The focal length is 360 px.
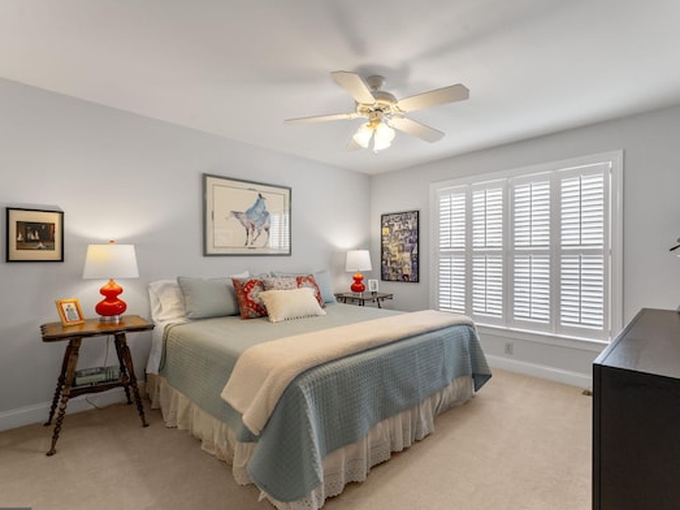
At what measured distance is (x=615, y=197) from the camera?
303 centimetres

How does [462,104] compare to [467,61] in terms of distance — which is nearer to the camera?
[467,61]

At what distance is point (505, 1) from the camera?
1.68 meters

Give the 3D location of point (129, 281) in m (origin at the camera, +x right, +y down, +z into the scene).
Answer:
(-1.79, 0.23, 3.16)

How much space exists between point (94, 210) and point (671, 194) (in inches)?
183

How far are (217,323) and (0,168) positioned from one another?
1822mm

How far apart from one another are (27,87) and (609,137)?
465 cm

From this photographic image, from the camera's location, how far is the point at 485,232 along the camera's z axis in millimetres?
3939

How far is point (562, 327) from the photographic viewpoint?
3.35 m

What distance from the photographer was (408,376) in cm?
234

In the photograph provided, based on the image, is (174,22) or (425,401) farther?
(425,401)

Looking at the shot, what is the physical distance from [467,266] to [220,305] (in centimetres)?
271

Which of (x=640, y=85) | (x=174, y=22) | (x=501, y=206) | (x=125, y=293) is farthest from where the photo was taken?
(x=501, y=206)

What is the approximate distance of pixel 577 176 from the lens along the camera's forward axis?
10.7 ft

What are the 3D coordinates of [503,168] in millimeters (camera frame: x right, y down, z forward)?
(1765, -923, 3772)

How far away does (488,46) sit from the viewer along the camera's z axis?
2025mm

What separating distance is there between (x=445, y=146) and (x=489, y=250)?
4.06ft

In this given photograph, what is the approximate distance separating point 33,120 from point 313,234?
8.88 feet

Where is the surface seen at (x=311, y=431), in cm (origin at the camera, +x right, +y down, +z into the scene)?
(-13, 83, 170)

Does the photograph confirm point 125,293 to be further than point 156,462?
Yes

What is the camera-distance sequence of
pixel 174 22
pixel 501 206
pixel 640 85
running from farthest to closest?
pixel 501 206
pixel 640 85
pixel 174 22

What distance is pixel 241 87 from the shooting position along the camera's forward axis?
263 cm

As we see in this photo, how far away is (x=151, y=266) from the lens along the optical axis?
3.28 m
